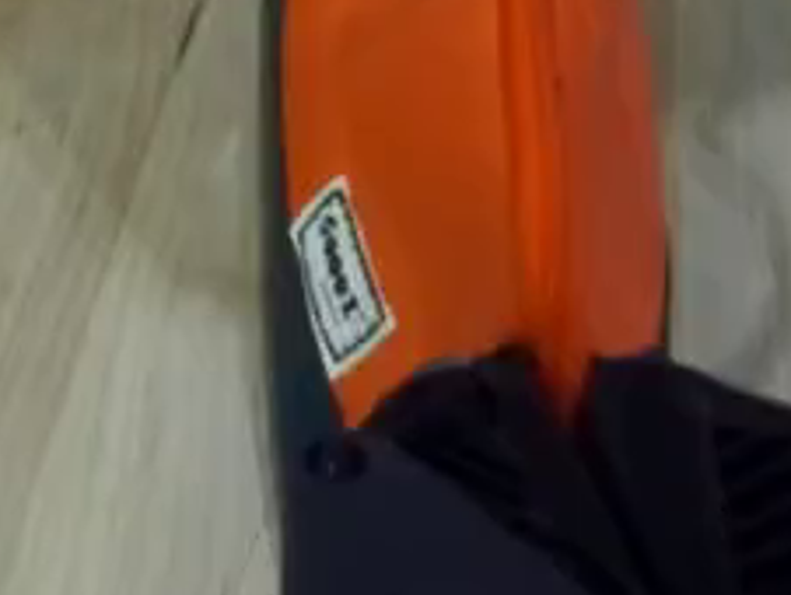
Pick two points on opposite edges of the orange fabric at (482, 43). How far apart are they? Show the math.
True size ≈ 7.6 cm
Edge pixels: (284, 65), (642, 27)
Size in the image = √((642 - 284)² + (65 - 27)²) = 360 px
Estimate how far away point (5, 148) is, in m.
0.324
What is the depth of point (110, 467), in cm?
27.1
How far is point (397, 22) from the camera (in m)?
0.252
